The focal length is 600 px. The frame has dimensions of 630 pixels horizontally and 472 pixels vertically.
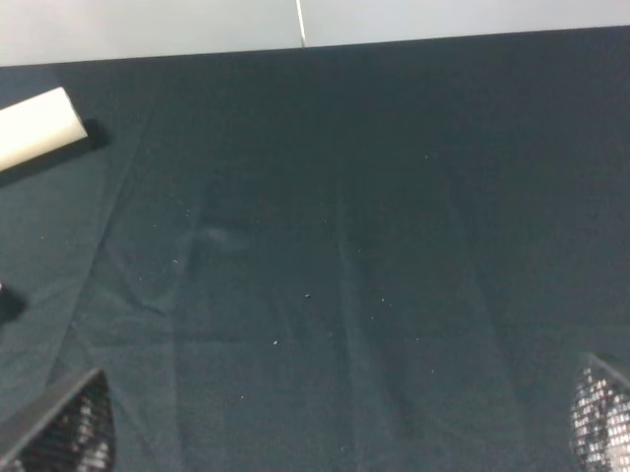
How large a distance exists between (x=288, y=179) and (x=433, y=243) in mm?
143

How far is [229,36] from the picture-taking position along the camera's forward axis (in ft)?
2.230

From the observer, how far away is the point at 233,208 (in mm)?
511

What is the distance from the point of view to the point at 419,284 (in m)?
0.441

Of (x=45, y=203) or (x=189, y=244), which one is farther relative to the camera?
(x=45, y=203)

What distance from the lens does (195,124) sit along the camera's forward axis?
0.595 m

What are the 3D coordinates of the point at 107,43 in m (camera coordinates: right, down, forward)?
(-0.240, -0.222, 0.694)

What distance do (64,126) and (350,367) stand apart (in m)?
0.373

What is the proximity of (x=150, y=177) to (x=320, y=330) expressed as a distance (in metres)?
0.232

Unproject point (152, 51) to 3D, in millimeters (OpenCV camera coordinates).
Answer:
(-190, -214, 698)

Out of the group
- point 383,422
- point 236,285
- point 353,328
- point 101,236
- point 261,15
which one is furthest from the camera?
point 261,15

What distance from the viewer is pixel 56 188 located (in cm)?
55.2

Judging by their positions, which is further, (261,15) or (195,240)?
(261,15)

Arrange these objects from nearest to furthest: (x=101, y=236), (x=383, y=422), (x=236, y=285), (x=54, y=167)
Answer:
(x=383, y=422), (x=236, y=285), (x=101, y=236), (x=54, y=167)

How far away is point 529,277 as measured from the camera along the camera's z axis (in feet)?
1.429

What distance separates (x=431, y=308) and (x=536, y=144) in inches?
7.83

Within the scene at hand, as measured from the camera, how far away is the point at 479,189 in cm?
49.8

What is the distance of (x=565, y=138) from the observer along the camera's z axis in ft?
1.733

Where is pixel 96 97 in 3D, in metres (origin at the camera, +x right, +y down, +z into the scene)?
(-0.233, -0.148, 0.641)

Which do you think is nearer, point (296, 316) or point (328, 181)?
point (296, 316)

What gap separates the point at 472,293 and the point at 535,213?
3.73 inches

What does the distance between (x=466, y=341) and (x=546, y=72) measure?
1.056ft

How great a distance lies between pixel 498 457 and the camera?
13.99 inches
